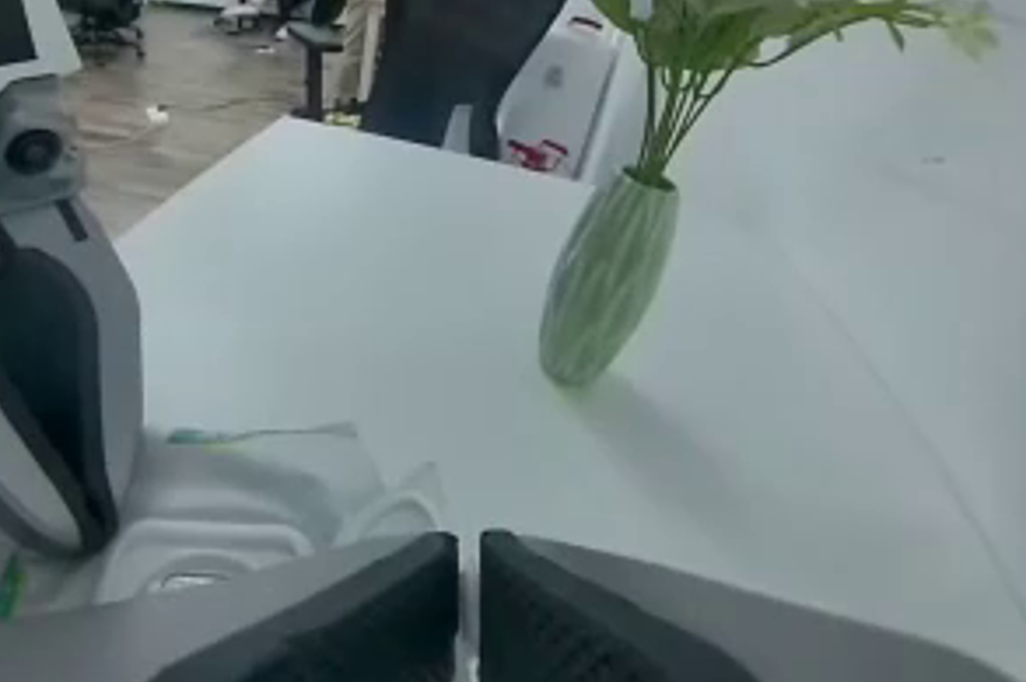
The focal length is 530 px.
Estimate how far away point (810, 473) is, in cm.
28.3
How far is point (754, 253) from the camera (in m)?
0.565
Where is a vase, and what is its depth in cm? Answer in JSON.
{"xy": [600, 278], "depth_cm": 27.0}
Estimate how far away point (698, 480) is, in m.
0.267
